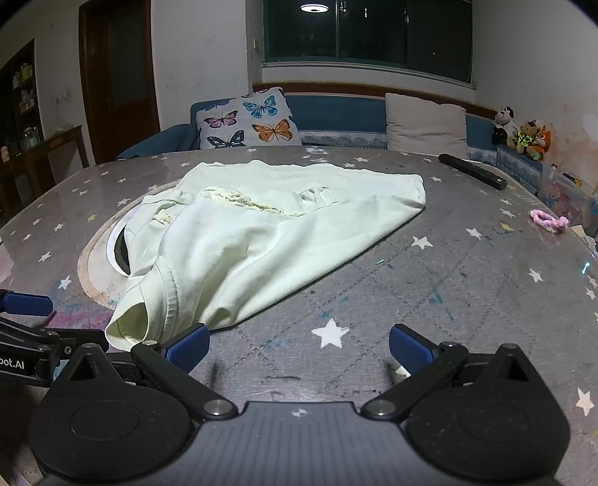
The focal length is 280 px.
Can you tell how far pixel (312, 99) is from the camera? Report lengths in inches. 65.3 inches.
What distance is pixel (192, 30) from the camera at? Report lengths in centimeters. 143.7 centimeters.
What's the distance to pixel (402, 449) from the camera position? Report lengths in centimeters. 4.2 centimeters.
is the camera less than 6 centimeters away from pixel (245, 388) No.
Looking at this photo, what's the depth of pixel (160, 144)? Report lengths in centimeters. 144.0 centimeters.
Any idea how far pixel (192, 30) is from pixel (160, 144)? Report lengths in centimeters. 101.6 centimeters.
